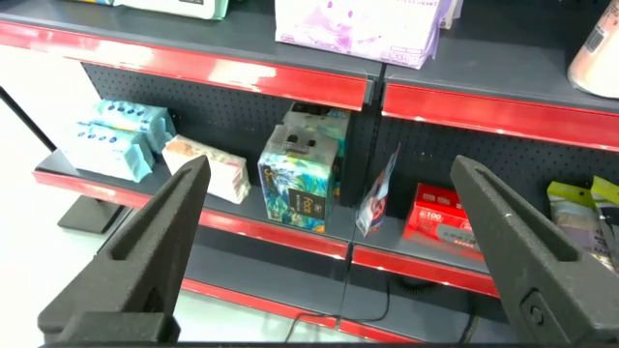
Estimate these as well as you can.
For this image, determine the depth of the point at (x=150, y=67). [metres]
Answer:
It's 0.449 metres away.
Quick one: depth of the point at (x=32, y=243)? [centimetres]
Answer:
Estimated at 130.0 centimetres.
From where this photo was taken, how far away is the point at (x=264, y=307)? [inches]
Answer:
Roughly 40.9 inches.
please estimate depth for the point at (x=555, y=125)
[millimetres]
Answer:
Around 352 millimetres.
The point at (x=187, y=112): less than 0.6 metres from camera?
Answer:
No
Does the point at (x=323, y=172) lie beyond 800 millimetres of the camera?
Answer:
No
